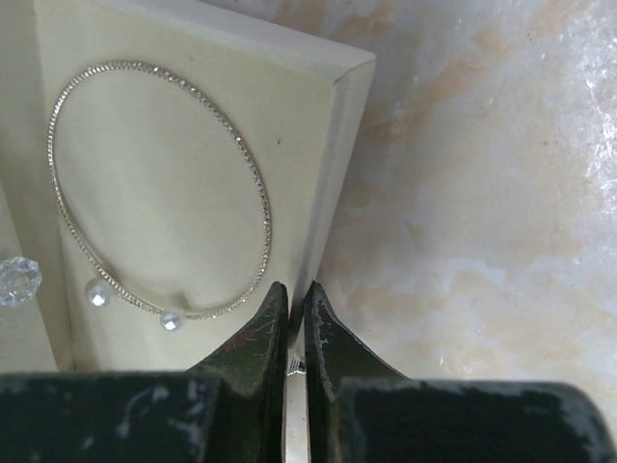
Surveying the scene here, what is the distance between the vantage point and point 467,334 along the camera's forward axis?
0.16 metres

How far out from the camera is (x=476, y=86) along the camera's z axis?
0.420 ft

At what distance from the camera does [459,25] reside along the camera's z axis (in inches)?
4.84

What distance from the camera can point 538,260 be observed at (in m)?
0.14

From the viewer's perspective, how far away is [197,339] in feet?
0.71

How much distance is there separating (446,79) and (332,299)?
0.322 feet

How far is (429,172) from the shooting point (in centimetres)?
14.4

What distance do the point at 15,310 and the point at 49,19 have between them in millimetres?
121

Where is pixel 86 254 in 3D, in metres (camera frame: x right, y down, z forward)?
(-0.116, 0.012, 0.216)

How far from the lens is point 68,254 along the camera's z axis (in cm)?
21.3

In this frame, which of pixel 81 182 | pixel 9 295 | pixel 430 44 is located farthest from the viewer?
pixel 81 182

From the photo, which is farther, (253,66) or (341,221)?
(341,221)

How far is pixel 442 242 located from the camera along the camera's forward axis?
0.15 m

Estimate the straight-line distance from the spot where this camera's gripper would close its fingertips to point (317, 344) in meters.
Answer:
0.06

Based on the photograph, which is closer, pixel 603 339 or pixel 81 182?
pixel 603 339

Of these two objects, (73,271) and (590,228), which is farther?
(73,271)

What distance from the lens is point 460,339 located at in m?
0.17

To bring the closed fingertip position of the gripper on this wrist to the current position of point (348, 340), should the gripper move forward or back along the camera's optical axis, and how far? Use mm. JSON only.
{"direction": "back", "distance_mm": 56}

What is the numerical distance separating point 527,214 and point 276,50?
98 mm

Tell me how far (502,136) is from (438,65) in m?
0.03

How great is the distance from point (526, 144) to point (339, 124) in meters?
0.06

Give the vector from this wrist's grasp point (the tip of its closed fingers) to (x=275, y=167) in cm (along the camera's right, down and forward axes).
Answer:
(-0.9, -4.5, 0.4)

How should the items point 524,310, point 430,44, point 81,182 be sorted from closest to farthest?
1. point 430,44
2. point 524,310
3. point 81,182

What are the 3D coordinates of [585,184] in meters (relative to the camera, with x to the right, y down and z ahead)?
(0.086, -0.015, 0.128)

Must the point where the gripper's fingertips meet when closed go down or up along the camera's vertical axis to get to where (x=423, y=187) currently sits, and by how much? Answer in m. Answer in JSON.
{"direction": "up", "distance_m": 0.037}

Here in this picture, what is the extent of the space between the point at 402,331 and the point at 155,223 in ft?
0.40

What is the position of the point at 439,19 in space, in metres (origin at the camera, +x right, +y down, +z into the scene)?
(0.039, -0.063, 0.124)
